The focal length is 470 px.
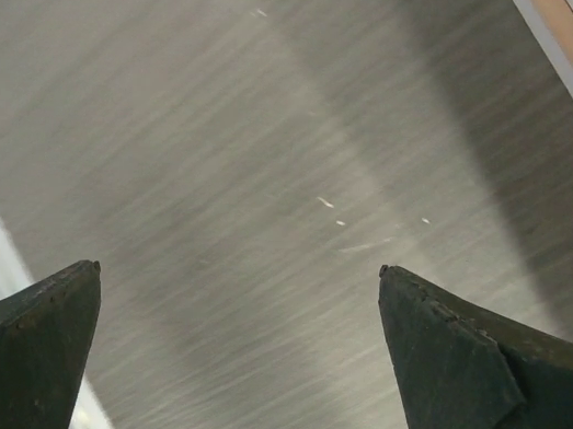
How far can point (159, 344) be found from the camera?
0.358 meters

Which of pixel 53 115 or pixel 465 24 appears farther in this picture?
pixel 53 115

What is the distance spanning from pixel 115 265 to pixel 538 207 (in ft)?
0.985

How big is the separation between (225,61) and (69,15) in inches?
5.66

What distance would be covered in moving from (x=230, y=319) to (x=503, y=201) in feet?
0.657

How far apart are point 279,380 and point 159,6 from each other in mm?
295

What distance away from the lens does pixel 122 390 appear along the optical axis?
36.4cm

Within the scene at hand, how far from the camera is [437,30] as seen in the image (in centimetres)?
31.7

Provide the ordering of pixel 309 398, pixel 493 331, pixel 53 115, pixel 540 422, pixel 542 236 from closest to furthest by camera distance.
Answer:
pixel 540 422 < pixel 493 331 < pixel 542 236 < pixel 309 398 < pixel 53 115

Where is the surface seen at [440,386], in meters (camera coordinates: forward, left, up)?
(0.106, -0.033, -0.038)

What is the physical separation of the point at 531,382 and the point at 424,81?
0.275 metres

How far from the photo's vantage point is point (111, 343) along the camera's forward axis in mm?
366

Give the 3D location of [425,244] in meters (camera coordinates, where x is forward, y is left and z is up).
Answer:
(0.320, -0.090, -0.020)

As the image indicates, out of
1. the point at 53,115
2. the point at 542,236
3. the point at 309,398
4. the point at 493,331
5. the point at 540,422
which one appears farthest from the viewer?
the point at 53,115

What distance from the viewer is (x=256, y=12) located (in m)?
0.341

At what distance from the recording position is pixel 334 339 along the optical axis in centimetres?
33.2

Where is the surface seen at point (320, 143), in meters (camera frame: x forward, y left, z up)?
(0.333, -0.023, 0.049)

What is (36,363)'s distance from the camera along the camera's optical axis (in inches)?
3.94

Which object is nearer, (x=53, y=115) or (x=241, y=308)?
(x=241, y=308)

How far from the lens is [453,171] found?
316 millimetres

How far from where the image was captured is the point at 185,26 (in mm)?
352

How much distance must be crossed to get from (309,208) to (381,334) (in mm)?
98

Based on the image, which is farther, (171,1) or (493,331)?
(171,1)
